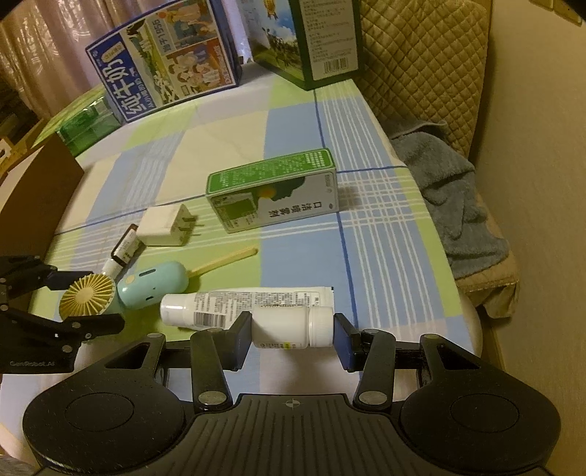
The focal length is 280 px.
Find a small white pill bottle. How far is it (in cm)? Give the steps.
Position in the image: (300, 326)
Edges: (292, 307), (292, 349)
Size in pixels = 349 - 307 = 42 px
Actual size ~ 2.2 cm
Depth = focal length * actual size / size in pixels = 280 * 2.2 / 42 = 14.7 cm
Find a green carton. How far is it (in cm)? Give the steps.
Position in the image: (296, 185)
Edges: (210, 203), (336, 178)
Size in pixels = sqrt((336 - 210)**2 + (203 - 178)**2) = 128 px
Actual size ~ 11.5 cm
Depth = focal length * actual size / size in pixels = 280 * 11.5 / 128 = 25.2 cm
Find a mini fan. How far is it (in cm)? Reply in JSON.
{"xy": [92, 294], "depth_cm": 19.1}
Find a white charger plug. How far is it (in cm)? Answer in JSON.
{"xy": [165, 225], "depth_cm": 26.4}
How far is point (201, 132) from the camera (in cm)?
39.8
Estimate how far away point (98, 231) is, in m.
0.323
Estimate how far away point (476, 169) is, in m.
0.750
